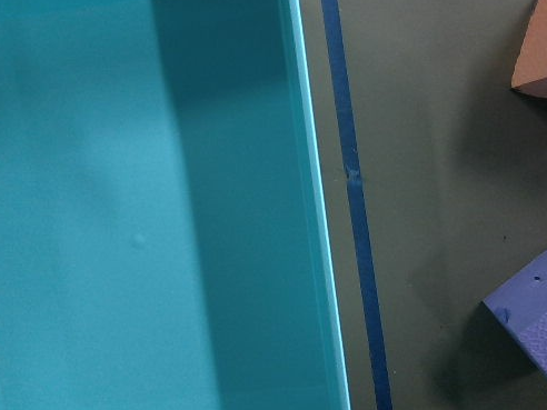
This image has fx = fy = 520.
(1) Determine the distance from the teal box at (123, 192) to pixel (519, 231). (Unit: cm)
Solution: around 25.5 cm
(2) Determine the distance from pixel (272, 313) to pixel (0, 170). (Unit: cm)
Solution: around 20.2 cm
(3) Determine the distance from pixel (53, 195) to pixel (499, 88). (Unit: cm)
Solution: around 29.3 cm
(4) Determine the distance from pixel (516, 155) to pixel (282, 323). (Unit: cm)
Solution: around 18.4 cm
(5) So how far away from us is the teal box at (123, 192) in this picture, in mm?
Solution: around 340 mm
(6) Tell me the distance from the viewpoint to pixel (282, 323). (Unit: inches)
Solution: around 13.5 in
